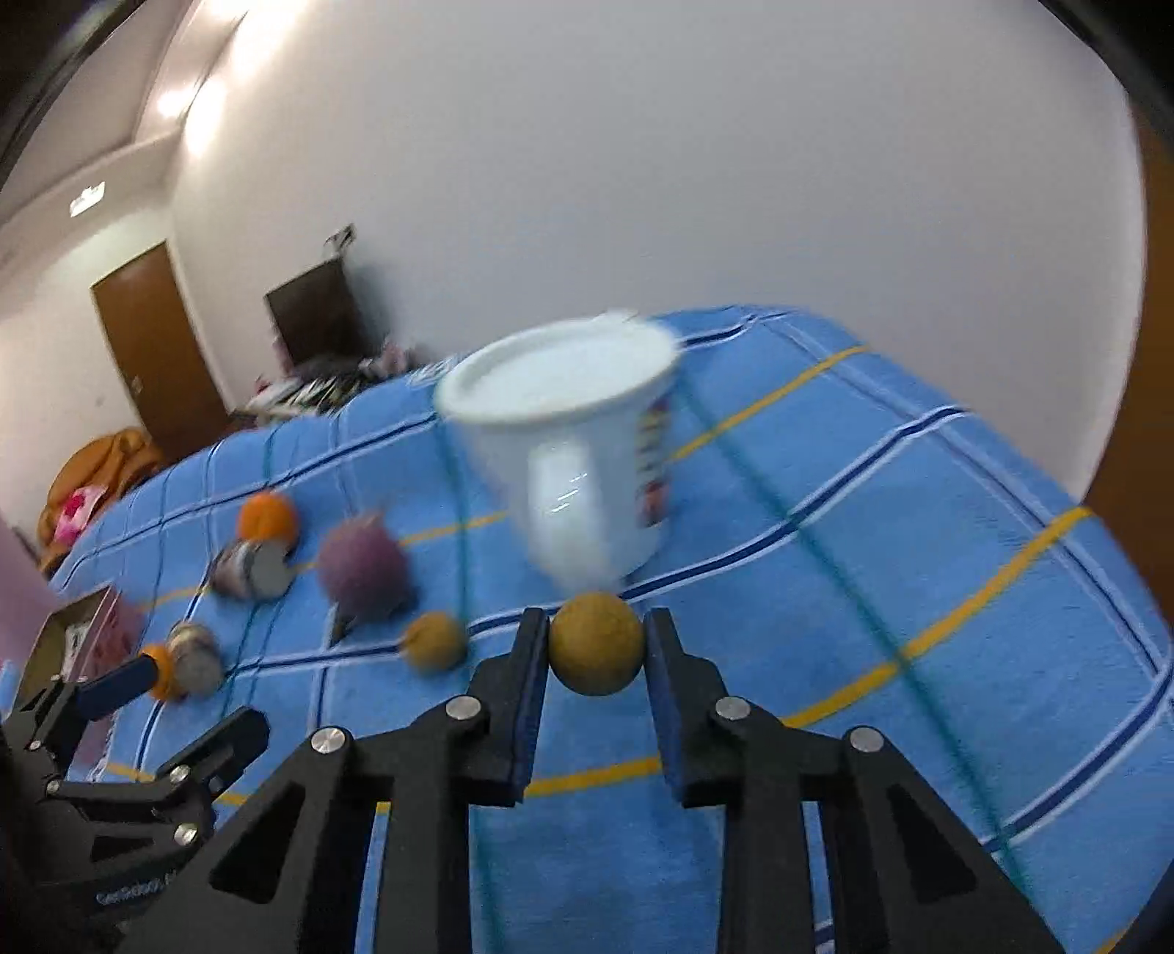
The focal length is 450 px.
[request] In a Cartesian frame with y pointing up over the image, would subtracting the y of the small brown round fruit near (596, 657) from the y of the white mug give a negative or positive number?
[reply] positive
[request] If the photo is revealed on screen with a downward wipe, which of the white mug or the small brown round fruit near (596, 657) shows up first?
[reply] the white mug
